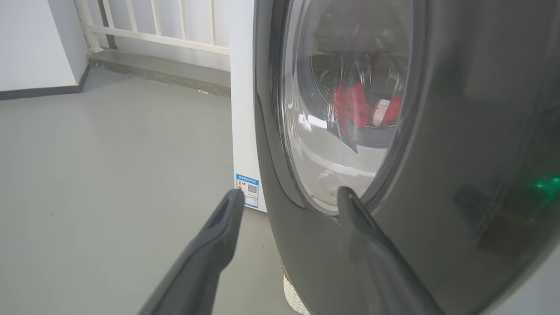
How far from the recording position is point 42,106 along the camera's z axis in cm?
107.3

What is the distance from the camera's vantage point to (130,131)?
96.6cm

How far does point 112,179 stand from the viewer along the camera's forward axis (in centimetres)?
76.5

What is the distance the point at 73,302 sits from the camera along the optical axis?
46.6 centimetres

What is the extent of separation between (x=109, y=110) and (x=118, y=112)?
54 millimetres

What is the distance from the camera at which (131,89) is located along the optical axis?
1239mm

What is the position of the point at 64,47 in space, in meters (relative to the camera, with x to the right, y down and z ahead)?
(-0.990, -0.507, 1.111)

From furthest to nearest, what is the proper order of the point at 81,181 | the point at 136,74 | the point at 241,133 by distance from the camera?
the point at 136,74 → the point at 81,181 → the point at 241,133

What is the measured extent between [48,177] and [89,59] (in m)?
0.879

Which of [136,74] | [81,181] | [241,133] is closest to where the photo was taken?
[241,133]

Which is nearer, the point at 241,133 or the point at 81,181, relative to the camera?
the point at 241,133

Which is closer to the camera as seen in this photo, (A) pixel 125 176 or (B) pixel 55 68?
(A) pixel 125 176

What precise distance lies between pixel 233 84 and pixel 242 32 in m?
0.101

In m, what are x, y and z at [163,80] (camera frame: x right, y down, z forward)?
(-0.616, -0.404, 1.297)

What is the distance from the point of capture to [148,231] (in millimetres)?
626

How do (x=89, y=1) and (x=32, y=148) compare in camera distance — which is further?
(x=89, y=1)

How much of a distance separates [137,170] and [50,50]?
2.721 ft

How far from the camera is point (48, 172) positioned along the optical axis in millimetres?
766

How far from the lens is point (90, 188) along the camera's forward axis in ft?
2.380

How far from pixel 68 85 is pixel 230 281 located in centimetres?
128.3

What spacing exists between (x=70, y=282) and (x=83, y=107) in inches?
34.33

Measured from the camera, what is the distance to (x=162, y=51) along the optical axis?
53.56 inches

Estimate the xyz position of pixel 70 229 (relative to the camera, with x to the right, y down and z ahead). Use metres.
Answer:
(-0.544, 0.187, 0.606)
